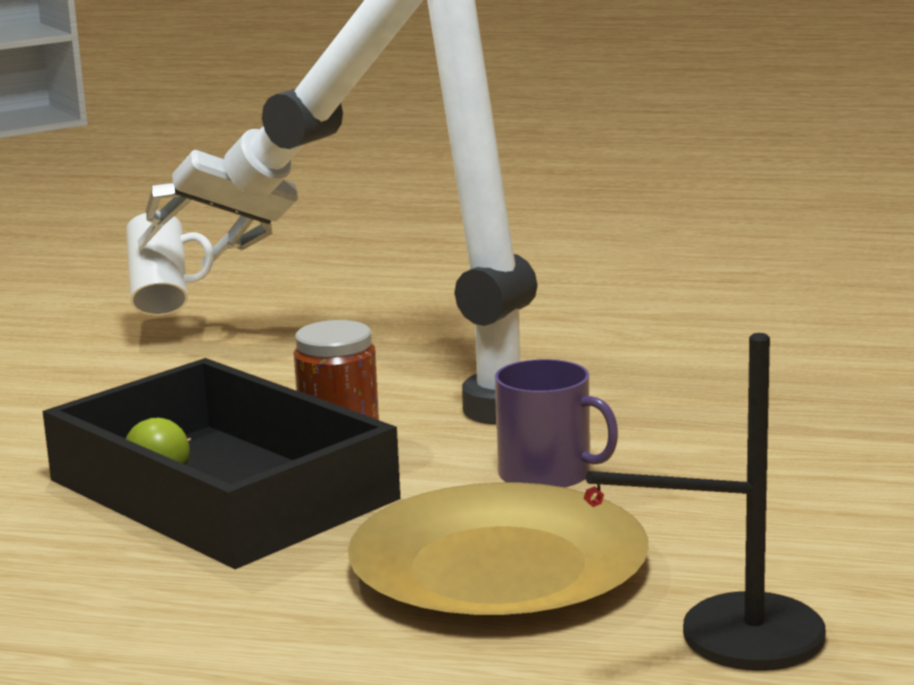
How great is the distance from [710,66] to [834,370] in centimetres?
181.7

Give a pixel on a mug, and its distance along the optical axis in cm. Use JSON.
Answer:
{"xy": [547, 423], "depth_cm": 170.2}

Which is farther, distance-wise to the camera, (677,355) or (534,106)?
(534,106)

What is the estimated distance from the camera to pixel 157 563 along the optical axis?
1606 mm

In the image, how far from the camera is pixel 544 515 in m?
1.648

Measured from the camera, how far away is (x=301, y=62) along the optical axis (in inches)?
154.64

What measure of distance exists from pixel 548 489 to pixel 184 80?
2.316 metres

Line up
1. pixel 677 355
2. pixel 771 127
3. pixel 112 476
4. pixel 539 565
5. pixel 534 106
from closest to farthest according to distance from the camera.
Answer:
pixel 539 565
pixel 112 476
pixel 677 355
pixel 771 127
pixel 534 106

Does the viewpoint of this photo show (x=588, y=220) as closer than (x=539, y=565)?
No

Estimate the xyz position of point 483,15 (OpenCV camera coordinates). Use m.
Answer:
(0.065, -0.812, 4.449)

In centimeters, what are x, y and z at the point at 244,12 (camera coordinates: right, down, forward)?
(-55.0, -85.3, 463.6)

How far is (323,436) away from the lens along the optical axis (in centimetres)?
176.1

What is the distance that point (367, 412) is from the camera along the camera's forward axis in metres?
1.807

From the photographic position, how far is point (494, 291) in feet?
6.025

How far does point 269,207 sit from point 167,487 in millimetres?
525

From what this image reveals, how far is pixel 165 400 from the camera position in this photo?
1.857 metres

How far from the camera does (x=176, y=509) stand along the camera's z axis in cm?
163.3

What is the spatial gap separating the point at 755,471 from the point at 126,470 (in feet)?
2.023
